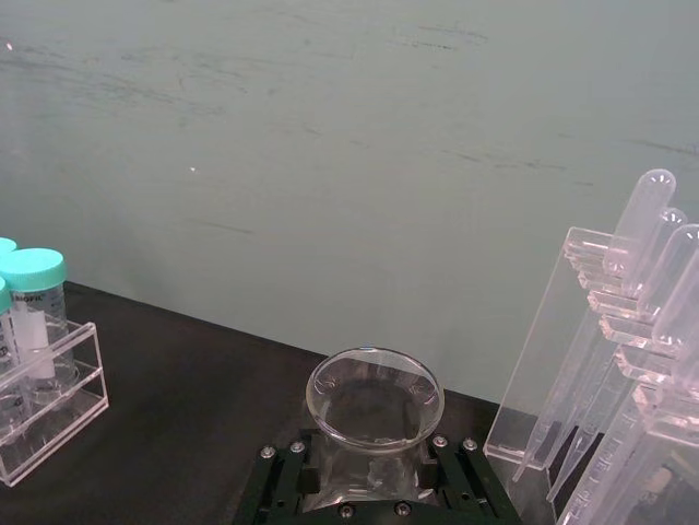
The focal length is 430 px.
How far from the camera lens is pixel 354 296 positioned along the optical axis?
2.262 ft

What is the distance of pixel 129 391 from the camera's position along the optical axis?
33.4cm

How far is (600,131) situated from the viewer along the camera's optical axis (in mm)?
494

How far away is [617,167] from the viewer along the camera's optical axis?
50.3cm

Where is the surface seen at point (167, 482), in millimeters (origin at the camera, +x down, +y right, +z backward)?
(140, -115, -272)

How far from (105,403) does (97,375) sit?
23 millimetres

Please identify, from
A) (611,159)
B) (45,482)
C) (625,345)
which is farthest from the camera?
(611,159)

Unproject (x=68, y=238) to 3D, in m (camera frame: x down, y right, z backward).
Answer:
(-0.046, -0.524, -0.801)

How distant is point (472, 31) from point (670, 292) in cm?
42.9

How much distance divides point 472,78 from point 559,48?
0.096 meters

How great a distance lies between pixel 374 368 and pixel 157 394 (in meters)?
0.249

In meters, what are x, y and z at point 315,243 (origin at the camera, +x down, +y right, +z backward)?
(-0.031, -0.050, -0.665)

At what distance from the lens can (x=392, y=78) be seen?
53.1 centimetres

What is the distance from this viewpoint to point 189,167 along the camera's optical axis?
670 mm

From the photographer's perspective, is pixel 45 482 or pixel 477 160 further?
pixel 477 160

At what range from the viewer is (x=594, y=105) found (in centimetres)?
48.7

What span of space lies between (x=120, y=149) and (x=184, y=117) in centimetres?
13.7

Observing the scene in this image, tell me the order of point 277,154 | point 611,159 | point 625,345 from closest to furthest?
point 625,345 < point 611,159 < point 277,154

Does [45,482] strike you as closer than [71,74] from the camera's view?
Yes

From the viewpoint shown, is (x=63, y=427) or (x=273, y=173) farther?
(x=273, y=173)

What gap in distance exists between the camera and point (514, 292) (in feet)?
1.985

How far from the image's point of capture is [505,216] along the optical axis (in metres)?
0.562

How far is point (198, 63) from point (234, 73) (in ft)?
0.185
